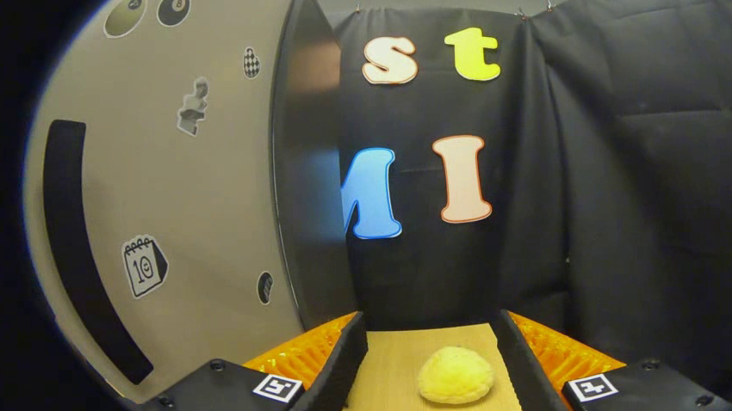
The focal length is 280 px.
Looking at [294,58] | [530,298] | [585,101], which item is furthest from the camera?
[530,298]

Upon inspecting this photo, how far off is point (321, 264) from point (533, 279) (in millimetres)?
679

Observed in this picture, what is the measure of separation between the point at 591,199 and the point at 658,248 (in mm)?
269

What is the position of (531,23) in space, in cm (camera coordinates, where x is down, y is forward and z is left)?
(-85.1, 72.8, -60.1)

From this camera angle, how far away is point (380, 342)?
0.736 meters

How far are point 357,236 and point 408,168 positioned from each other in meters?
0.274

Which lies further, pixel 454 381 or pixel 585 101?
pixel 585 101

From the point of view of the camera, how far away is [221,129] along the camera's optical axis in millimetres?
247

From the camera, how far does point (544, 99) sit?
2.347 ft

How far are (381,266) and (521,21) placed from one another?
1214 millimetres

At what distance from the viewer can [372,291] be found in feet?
2.715

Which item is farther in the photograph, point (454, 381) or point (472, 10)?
point (472, 10)

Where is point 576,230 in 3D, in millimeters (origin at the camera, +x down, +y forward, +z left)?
(87, 643, -618)

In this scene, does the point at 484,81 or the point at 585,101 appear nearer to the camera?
the point at 585,101

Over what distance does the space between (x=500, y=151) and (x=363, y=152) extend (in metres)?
0.429

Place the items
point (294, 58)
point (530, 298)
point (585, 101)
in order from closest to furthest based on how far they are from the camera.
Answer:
point (294, 58) → point (585, 101) → point (530, 298)

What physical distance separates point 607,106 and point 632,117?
91 mm

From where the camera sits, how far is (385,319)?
0.835 meters

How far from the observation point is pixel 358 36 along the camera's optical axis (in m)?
0.834

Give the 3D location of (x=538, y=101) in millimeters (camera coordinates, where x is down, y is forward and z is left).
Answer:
(-406, 724, -553)

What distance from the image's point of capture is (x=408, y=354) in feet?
2.134

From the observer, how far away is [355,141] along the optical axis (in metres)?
0.814

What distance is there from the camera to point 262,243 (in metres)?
0.316
